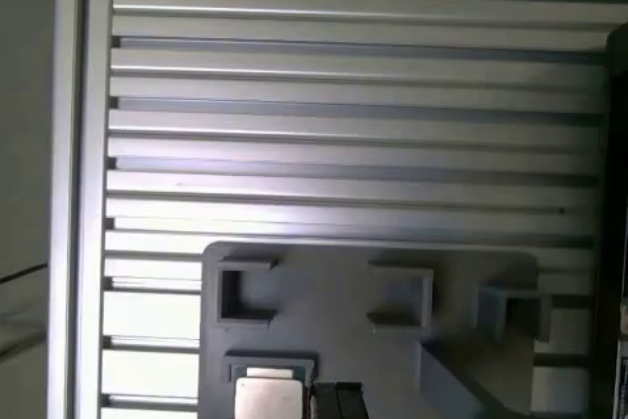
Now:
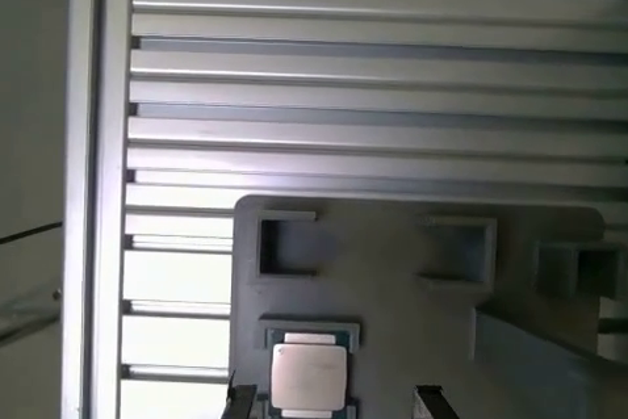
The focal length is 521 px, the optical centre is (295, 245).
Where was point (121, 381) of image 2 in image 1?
[101, 409]
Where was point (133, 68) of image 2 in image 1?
[111, 126]
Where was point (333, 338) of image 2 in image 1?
[290, 372]
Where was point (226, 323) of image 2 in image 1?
[197, 357]
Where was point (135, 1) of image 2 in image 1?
[114, 64]
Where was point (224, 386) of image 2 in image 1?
[194, 414]
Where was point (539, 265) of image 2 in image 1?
[480, 306]
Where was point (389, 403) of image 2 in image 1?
out of view
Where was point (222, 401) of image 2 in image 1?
out of view
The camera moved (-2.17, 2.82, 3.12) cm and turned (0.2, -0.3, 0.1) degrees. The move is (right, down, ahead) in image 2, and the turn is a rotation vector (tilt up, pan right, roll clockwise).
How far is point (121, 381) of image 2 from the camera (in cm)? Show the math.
In image 1: (101, 409)
Lens distortion: small
With the camera's turn undone = (101, 409) rotated by (-0.2, 0.3, -0.1) degrees = (104, 411)
Shift in y = 411 - 381 = 30 px
Pixels from centre = 411 - 245 = 166 px
Depth = (focal length × move down - pixels from centre × move ahead) / shift = (521 × 2.82 - 166 × 3.12) / 30 = (1469.22 - 517.92) / 30 = 951.3 / 30 = 31.7 cm
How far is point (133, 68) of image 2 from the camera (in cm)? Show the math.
In image 1: (111, 126)
Lens distortion: small
With the camera's turn undone = (111, 126) rotated by (-0.2, 0.3, -0.1) degrees = (114, 128)
Shift in y = 128 - 68 = 60 px
Pixels from centre = 128 - 245 = -117 px
Depth = (focal length × move down - pixels from centre × move ahead) / shift = (521 × 2.82 - (-117) × 3.12) / 60 = (1469.22 - (-365.04)) / 60 = 1834.26 / 60 = 30.6 cm
